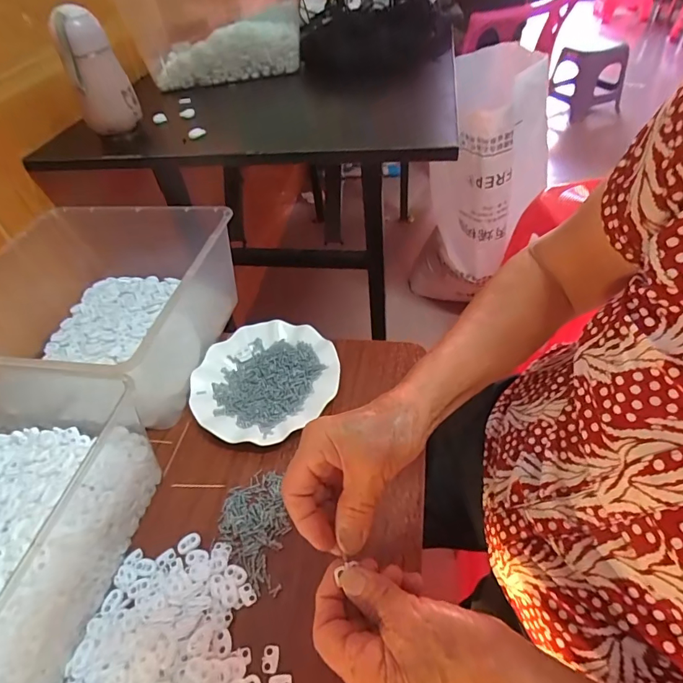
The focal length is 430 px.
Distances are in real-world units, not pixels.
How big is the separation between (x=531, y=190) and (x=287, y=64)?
0.632 m

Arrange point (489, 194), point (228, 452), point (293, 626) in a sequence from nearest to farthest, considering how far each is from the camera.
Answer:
point (293, 626), point (228, 452), point (489, 194)

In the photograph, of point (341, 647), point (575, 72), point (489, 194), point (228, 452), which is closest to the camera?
point (341, 647)

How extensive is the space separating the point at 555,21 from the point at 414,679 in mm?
2217

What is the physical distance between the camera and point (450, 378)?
322 mm

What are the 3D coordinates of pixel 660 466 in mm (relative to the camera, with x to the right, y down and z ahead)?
(161, 63, 219)

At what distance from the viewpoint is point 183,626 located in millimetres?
372

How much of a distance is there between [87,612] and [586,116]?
2.869m

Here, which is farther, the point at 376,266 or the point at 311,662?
the point at 376,266

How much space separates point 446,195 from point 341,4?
0.464 metres

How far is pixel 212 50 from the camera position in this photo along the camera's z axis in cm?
74.8

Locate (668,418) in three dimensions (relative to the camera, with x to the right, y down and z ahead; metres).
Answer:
(0.168, 0.039, 0.223)

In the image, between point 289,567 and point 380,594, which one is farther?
point 289,567

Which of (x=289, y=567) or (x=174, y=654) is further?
(x=289, y=567)

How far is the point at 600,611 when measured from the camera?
25.7 centimetres

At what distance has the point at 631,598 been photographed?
0.812 feet

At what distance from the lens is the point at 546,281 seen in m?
0.369

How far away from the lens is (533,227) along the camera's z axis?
1.018 metres

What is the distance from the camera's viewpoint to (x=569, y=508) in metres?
0.281

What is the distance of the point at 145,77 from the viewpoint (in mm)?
896

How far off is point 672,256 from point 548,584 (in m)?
0.213

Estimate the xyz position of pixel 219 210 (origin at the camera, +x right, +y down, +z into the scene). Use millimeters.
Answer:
(-175, -187, 620)

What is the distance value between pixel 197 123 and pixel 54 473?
54.4 centimetres
